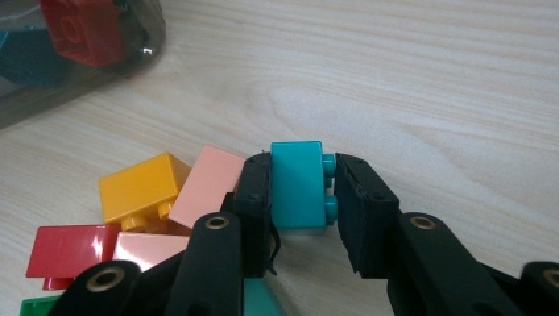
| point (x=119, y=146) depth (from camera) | 15.7 centimetres. |
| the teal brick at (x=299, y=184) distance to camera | 9.5 centimetres. |
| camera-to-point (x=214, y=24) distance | 17.7 centimetres. |
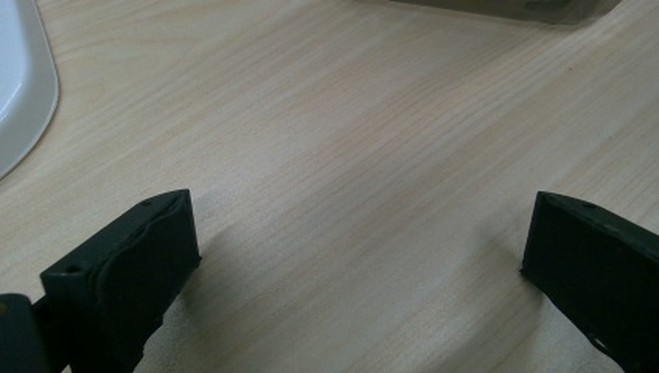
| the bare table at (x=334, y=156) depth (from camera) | 11.7 centimetres. |
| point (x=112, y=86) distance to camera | 13.0 centimetres. |
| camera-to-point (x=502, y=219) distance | 10.7 centimetres. |
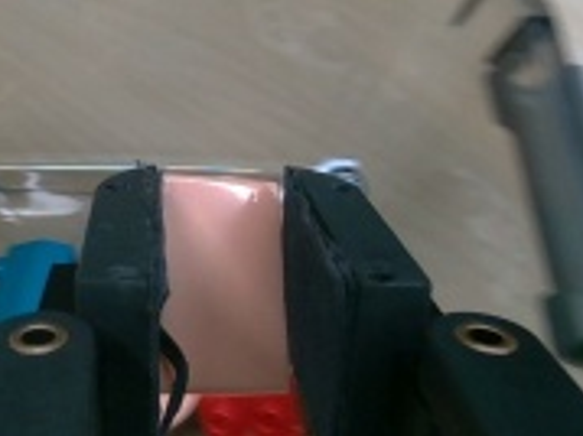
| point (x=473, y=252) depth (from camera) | 24.4 centimetres. |
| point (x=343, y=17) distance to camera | 25.1 centimetres. |
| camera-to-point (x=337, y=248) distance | 8.7 centimetres. |
